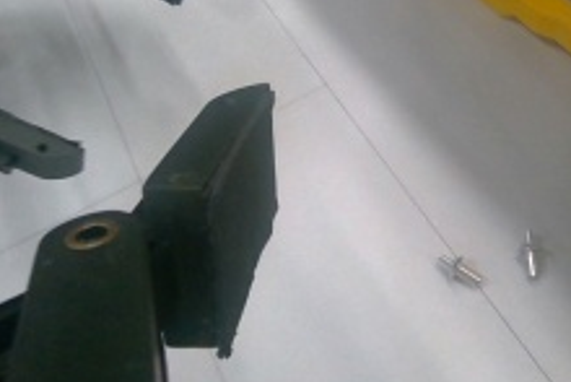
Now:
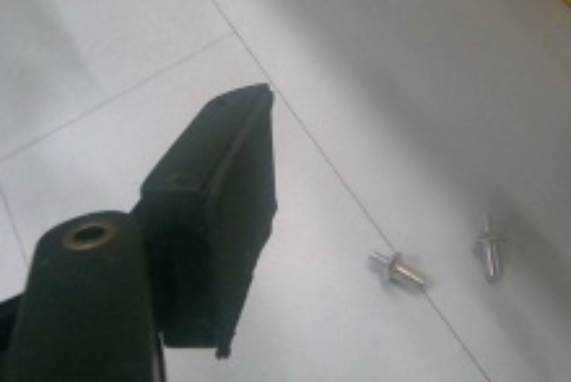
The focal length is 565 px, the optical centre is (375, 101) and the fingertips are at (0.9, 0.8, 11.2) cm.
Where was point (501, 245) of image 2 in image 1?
[539, 253]
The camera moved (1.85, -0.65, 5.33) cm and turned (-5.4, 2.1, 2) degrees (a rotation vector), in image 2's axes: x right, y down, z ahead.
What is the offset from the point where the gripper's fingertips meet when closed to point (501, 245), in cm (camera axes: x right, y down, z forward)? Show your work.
Match in image 1: (539, 253)
Lens distortion: small
With the camera's turn undone = (539, 253) rotated by (5.4, -2.1, -2) degrees = (518, 191)
Parallax in y = 191 - 245 = -54 px
Pixels from centre = 191 - 101 = 90 px
Depth = (focal length × move down - pixels from centre × move ahead) / parallax = (565 × (-0.65) - 90 × 5.33) / (-54) = (-367.25 - 479.7) / (-54) = -846.95 / (-54) = 15.7 cm
Right of the camera = (x - centre x) × depth / focal length = (501 - 375) × 15.7 / 565 = 3.5 cm
Down from the camera = (y - centre y) × depth / focal length = (245 - 101) × 15.7 / 565 = 4.0 cm
From the fingertips = (right, down, depth) - fingertips = (3.5, 4.0, 15.7) - (0.9, 0.8, 11.2) = (2.6, 3.2, 4.5) cm
Would closing now pinch that exact spot? no
